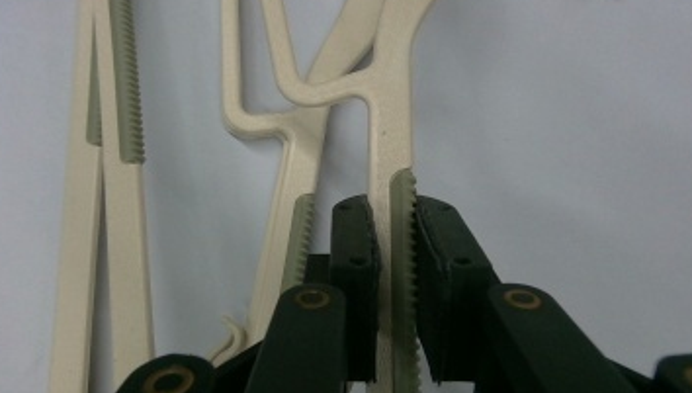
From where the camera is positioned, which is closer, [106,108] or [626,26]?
[106,108]

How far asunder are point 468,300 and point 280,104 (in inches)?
4.01

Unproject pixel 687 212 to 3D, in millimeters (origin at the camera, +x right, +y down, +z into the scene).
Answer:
(105, 5, 127)

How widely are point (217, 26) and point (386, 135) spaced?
0.322 ft

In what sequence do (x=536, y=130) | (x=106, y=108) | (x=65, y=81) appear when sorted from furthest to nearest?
(x=65, y=81)
(x=536, y=130)
(x=106, y=108)

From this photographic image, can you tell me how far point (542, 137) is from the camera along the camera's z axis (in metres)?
0.137

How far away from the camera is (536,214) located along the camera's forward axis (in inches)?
5.21

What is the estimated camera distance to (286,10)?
15.6 centimetres

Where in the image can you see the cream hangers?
(393, 118)

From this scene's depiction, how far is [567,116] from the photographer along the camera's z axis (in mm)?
137

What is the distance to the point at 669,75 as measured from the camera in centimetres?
13.6

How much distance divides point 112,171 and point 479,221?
4.22 inches

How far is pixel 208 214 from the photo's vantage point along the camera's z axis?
14.5 centimetres

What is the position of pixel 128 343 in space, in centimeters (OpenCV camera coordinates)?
(-5.1, 3.4, 9.9)

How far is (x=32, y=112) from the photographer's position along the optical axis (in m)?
0.160

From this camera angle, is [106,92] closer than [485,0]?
Yes

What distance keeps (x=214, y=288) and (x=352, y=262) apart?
80 mm

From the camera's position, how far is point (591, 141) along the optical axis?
0.443 ft
